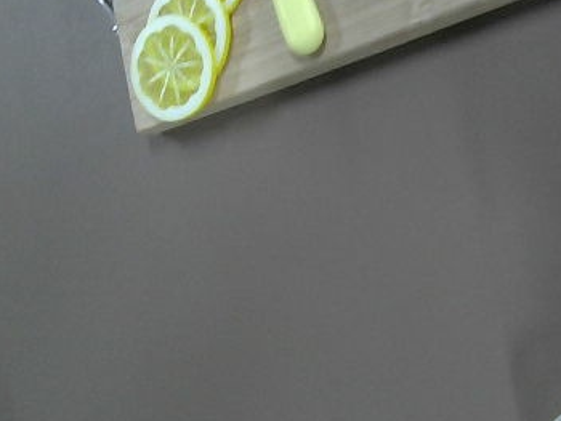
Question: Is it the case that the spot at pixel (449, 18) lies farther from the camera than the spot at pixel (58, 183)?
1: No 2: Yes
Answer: 1

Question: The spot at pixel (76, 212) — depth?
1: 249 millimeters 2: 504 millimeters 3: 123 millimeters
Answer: 2

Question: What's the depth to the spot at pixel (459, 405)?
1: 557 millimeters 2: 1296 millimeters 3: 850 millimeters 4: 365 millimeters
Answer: 4

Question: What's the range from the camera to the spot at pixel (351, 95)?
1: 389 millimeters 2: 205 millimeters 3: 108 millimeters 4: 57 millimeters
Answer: 1

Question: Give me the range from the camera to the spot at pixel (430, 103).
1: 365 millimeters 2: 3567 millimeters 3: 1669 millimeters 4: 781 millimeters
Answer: 1

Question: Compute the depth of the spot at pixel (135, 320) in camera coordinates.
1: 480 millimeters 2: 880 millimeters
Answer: 1

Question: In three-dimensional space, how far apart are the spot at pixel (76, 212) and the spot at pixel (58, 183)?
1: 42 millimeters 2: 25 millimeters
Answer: 2

